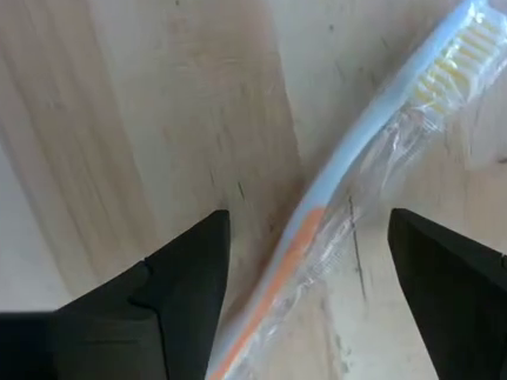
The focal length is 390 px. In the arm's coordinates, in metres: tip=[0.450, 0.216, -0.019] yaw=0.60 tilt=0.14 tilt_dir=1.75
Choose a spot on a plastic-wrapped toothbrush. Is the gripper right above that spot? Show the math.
Plastic-wrapped toothbrush: pixel (379, 144)
Where the gripper would land: (318, 229)
Gap right in the picture ≈ 0.015 m
Gap up in the picture ≈ 0.025 m
Picture right, in the arm's axes = (cos(yaw), sin(yaw)) = (cos(0.60), sin(0.60)) = (0.825, 0.565)
Picture up, in the arm's axes = (-sin(yaw), cos(yaw)) = (-0.565, 0.825)
Move = gap right · picture right + gap up · picture up = 0.015 · (0.825, 0.565) + 0.025 · (-0.565, 0.825) = (-0.002, 0.029) m
Goal = tip + move = (0.450, 0.216) + (-0.002, 0.029) = (0.448, 0.245) m
Distance to move = √((-0.002)² + 0.029²) = 0.029 m
Lined up (within 0.02 m)? 0.029 ≥ 0.02, so no
